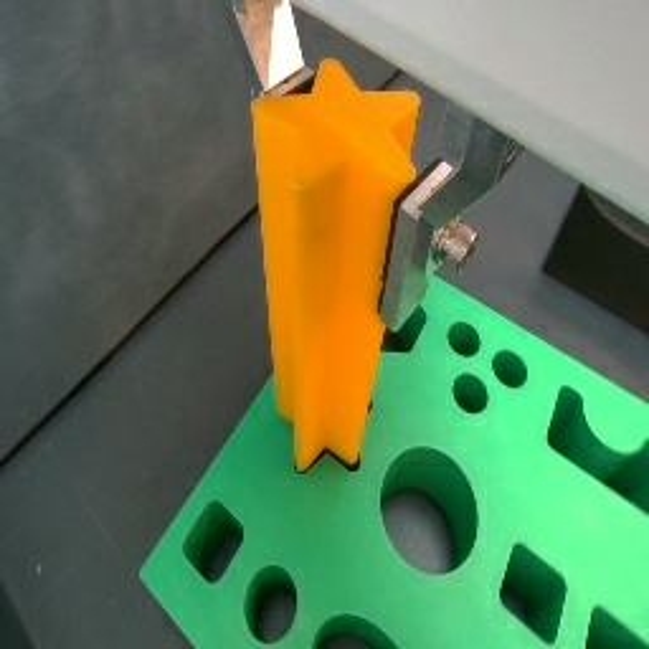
1. how much behind the surface at 427,267 is the surface at 579,247
A: 11 cm
B: 37 cm
C: 20 cm
D: 6 cm
C: 20 cm
2. how much behind the surface at 216,617 is the surface at 612,300
A: 13 cm
B: 29 cm
C: 6 cm
A: 13 cm
3. Estimate the distance between the camera and the surface at 105,584.
A: 15 cm
B: 40 cm
C: 25 cm
C: 25 cm
